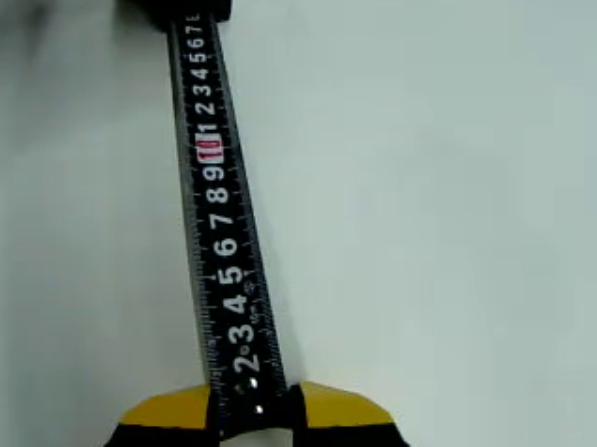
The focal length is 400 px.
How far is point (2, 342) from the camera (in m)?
0.130
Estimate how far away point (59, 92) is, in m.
0.178
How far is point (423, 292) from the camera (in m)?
0.134
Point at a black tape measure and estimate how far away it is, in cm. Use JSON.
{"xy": [239, 337], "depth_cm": 11.4}
